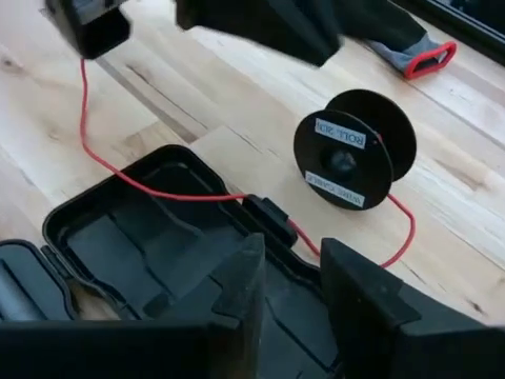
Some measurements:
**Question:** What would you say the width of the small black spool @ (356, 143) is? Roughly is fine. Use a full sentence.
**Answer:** A grasp on the small black spool @ (356, 143) requires a jaw opening of about 7 cm.

